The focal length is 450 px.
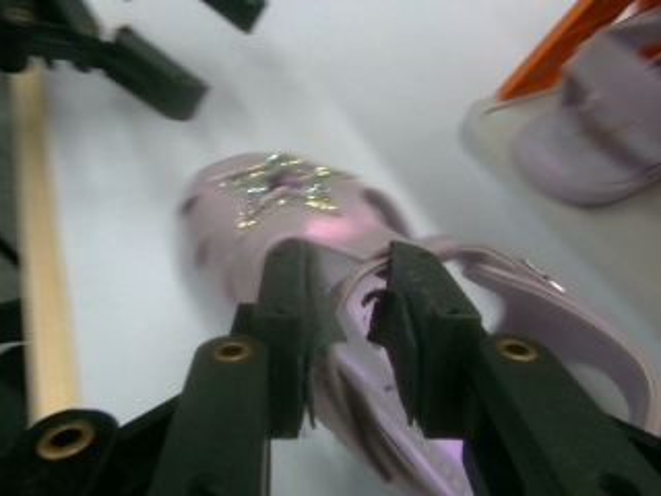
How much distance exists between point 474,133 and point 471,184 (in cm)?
3.1

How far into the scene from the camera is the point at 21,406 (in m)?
0.258

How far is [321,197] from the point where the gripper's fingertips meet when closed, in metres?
0.045

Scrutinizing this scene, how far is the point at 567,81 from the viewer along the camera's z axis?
0.220 m

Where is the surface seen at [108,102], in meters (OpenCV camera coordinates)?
(-0.129, -0.084, 0.252)

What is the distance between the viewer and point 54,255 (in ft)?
0.610

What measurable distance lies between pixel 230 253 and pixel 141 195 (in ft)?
0.315

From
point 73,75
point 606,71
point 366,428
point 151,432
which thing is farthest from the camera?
point 73,75

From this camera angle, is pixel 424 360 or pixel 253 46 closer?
pixel 424 360

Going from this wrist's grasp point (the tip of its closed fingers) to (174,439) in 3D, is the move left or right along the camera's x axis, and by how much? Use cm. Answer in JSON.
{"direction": "left", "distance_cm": 2.0}

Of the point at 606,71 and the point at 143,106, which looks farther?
the point at 143,106

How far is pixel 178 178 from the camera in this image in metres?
0.218

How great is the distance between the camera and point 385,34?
1.048 ft

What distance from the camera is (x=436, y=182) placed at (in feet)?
0.748

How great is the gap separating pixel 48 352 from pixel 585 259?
22.2 centimetres

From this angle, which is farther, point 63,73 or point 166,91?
point 63,73

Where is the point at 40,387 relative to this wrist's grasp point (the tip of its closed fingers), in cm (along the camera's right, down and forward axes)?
(-10.5, 4.3, 3.9)

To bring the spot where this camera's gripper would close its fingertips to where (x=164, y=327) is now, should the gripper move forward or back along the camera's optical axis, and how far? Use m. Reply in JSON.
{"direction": "forward", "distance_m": 0.057}

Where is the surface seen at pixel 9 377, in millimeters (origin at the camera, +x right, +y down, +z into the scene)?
(-215, 86, 286)

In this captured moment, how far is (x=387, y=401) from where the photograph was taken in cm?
9.2

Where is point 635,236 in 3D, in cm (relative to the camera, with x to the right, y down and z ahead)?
(13.2, -0.5, 20.2)

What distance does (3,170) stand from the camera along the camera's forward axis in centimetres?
110.4

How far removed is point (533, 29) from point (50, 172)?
0.335 meters

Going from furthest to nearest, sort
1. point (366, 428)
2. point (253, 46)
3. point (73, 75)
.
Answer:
point (253, 46) > point (73, 75) > point (366, 428)

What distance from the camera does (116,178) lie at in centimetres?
21.5

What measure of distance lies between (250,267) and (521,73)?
0.201 m

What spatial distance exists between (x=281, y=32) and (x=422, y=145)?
14.4cm
